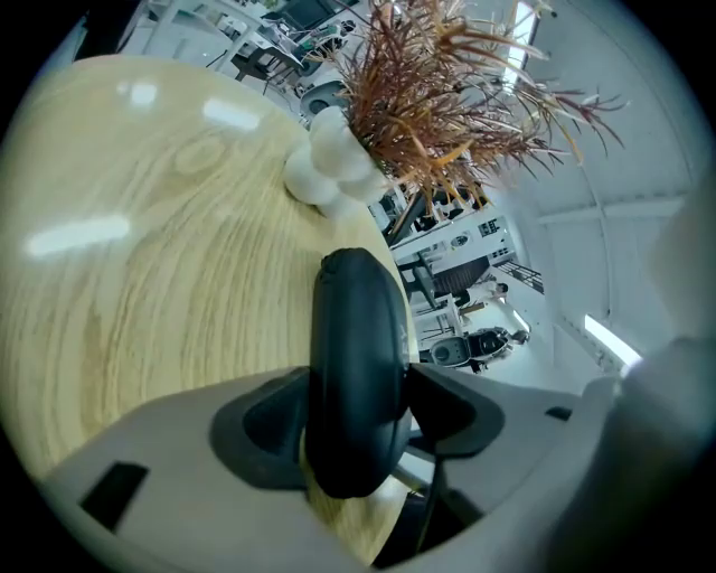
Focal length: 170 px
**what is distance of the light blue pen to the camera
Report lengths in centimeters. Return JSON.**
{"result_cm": null}

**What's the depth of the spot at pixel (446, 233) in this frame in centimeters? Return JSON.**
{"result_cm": 278.8}

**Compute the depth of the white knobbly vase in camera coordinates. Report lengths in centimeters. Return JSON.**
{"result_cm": 11.6}

